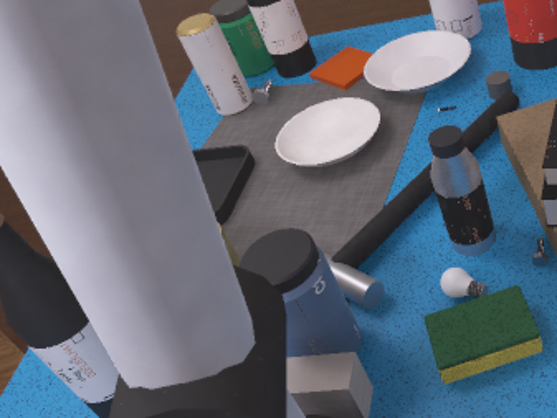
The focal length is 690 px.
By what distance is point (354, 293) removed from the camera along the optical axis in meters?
0.634

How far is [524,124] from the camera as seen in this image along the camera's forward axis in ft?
2.254

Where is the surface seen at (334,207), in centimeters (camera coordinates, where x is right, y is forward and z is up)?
(6.2, 76.8, 0.2)

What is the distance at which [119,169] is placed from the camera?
0.290 metres

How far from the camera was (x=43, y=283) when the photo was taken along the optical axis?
0.568 metres

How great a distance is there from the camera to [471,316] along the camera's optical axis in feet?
1.829

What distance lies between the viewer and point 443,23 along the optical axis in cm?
92.1

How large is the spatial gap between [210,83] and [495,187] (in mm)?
434

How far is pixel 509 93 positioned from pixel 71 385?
522mm

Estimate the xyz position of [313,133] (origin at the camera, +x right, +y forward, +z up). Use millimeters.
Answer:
(44, 883, 95)

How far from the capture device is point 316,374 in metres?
0.548

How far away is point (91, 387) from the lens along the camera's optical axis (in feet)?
2.032

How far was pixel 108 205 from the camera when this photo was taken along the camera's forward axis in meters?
0.298

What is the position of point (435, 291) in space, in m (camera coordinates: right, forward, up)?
(0.142, 0.626, -0.076)
